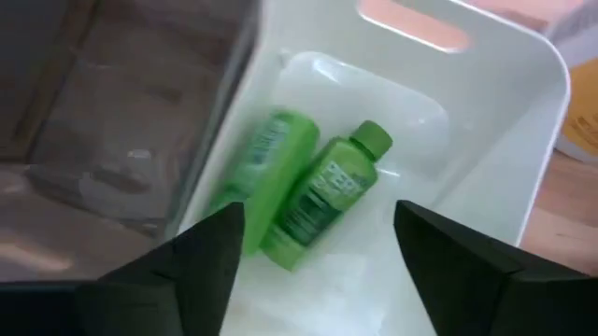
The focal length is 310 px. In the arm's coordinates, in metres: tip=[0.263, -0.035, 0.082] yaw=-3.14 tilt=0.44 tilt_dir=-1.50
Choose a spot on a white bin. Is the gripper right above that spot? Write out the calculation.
White bin: pixel (505, 122)
Going straight down, the gripper lands at: (321, 208)
Error right in the image ≈ 0.097 m
Error up in the image ≈ 0.046 m
Image right, in the arm's axes = (cos(yaw), sin(yaw)) = (cos(-3.14), sin(-3.14)) = (-1.000, -0.002)
Image up, in the arm's axes = (-sin(yaw), cos(yaw)) = (0.002, -1.000)
Move = error right × image right + error up × image up = 0.097 × (-1.000, -0.002) + 0.046 × (0.002, -1.000) = (-0.097, -0.046) m
New position = tip + move = (0.263, -0.035) + (-0.097, -0.046) = (0.166, -0.081) m
Distance to move = √((-0.097)² + (-0.046)²) = 0.107 m
Lined up (within 0.02 m)? 0.107 ≥ 0.02, so no
